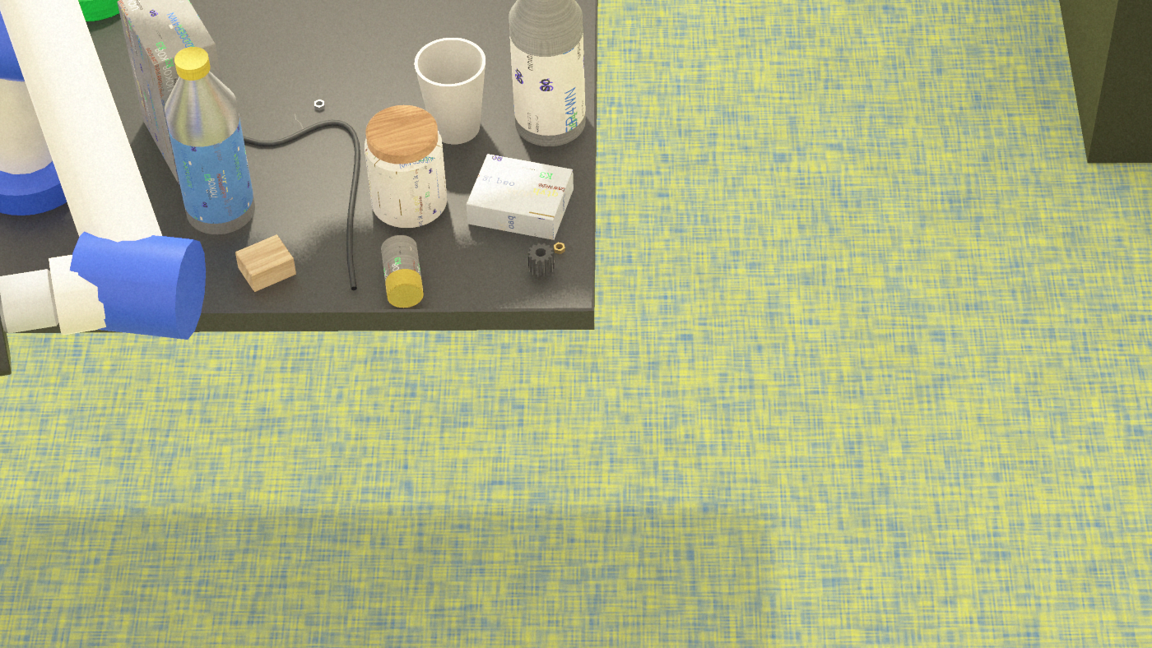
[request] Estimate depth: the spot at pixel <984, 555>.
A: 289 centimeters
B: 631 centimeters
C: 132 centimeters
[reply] A
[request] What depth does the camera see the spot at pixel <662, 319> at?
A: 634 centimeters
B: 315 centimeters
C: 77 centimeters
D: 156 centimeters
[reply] B
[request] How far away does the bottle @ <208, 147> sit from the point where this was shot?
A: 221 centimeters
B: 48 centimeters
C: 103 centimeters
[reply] A
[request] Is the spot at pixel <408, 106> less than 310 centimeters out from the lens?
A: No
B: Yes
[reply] B
